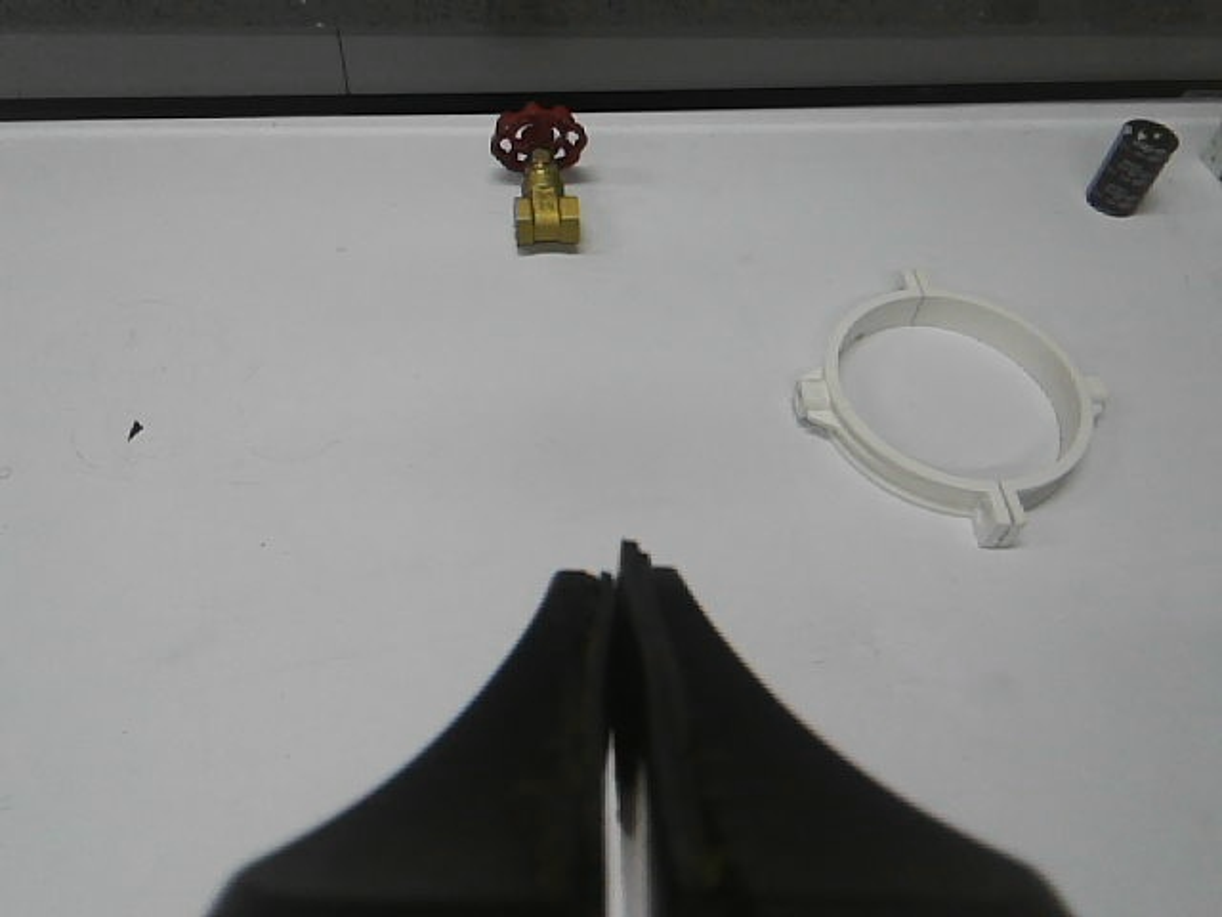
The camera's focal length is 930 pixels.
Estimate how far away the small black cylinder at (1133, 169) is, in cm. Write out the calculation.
Real span ≈ 2.9 cm
Edges: (1110, 153), (1153, 182)
Span in the image = √((1153 - 1110)² + (182 - 153)²) = 52 px
Depth = focal length · real span / span in the image = 930 · 2.9 / 52 = 51.9 cm
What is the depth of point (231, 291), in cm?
46.4
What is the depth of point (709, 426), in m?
0.429
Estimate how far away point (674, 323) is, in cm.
46.9
